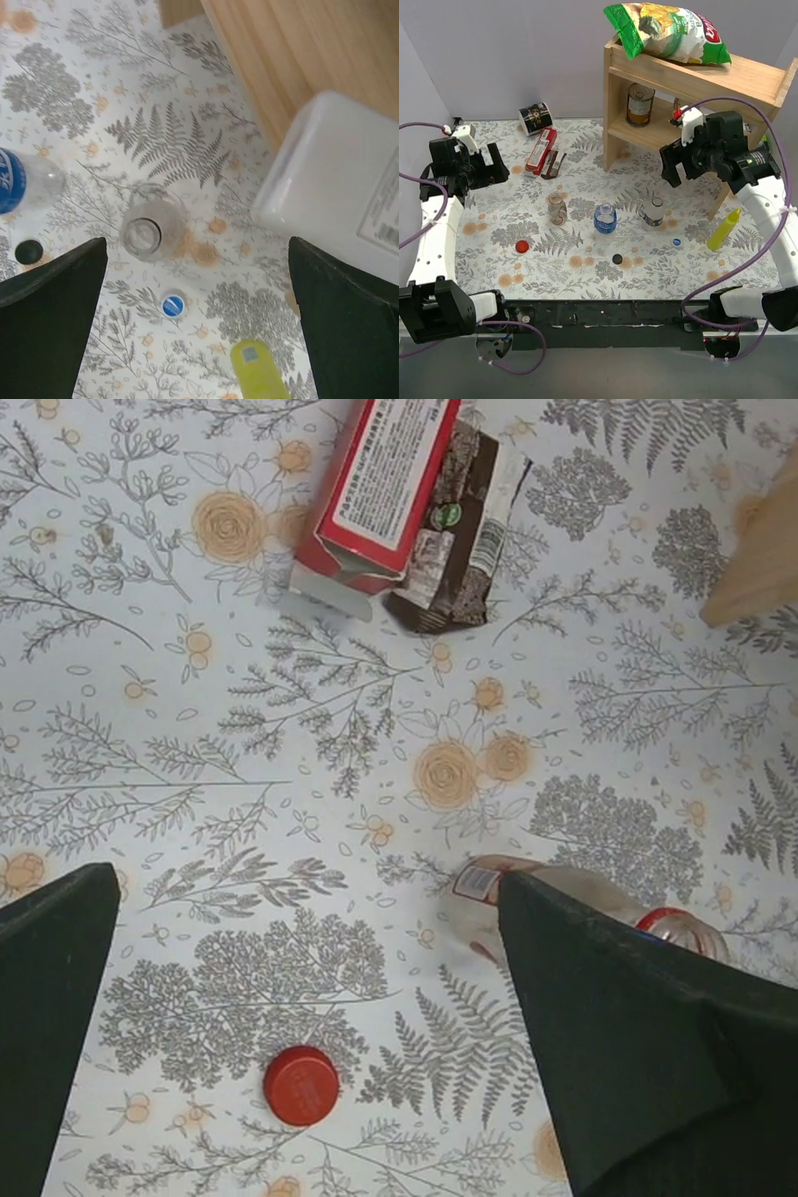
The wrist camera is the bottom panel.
Is the width of the small round red plastic cap @ (300, 1085) above 4 inches?
no
How far back from the lens is the small round red plastic cap @ (300, 1085)? Report lengths in inches. Round it.
14
